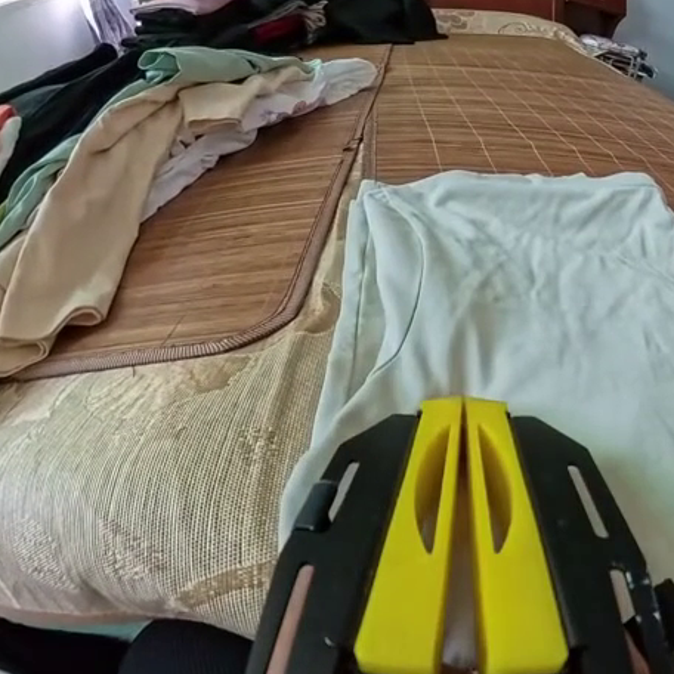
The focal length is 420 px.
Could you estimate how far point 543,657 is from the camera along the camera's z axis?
4.7cm

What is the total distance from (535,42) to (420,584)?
2.445 meters

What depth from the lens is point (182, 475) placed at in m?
0.218

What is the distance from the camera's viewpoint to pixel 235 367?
0.298 metres

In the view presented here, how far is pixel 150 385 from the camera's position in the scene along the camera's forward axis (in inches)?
12.05

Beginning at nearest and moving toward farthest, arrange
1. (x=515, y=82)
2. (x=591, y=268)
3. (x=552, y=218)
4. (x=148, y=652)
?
(x=148, y=652), (x=591, y=268), (x=552, y=218), (x=515, y=82)

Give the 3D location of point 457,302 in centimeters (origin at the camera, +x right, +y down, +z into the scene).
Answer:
(8.4, -2.6, 29.2)

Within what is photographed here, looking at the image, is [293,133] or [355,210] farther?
[293,133]

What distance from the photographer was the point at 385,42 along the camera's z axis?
5.158ft

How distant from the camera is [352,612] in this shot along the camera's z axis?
0.062m

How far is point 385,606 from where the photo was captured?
0.205 feet

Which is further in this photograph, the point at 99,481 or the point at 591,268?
the point at 591,268

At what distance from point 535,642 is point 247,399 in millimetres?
230

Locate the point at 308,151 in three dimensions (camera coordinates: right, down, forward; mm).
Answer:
(-57, -296, 660)

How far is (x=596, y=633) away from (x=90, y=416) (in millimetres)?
324

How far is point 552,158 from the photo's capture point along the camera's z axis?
57.1 centimetres

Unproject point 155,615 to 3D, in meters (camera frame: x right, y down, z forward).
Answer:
(-0.123, 0.160, 0.215)

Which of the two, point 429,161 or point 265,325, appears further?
point 429,161

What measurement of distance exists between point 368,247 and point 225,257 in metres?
0.162

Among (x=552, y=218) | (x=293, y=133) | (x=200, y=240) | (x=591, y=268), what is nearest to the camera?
(x=591, y=268)

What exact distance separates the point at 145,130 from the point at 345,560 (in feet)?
2.275

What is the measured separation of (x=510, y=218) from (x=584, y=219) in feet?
0.293

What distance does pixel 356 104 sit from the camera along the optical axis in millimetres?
835
